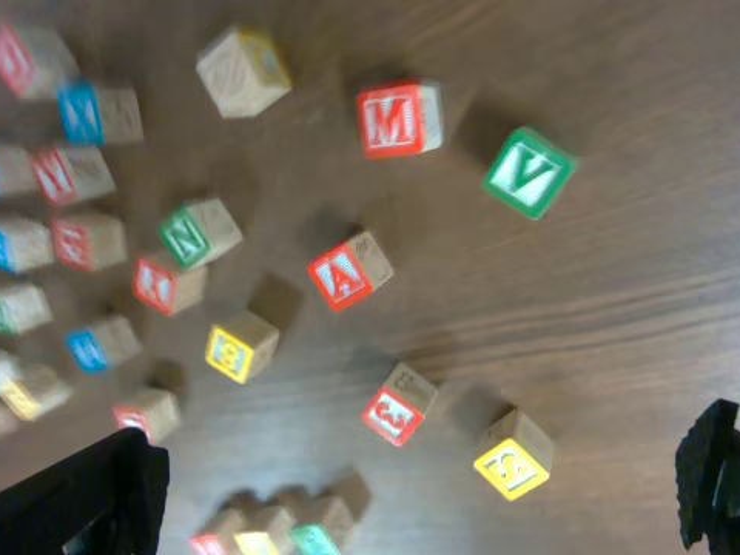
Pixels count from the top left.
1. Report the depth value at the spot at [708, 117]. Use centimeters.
20.7
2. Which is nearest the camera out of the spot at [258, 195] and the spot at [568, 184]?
spot at [568, 184]
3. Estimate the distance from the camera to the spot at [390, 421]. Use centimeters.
29.2
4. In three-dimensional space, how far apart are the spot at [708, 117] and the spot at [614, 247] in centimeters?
6.8
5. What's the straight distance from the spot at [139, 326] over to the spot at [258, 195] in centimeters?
16.3
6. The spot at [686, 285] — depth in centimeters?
23.1
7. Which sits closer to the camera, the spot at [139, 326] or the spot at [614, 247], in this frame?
spot at [614, 247]
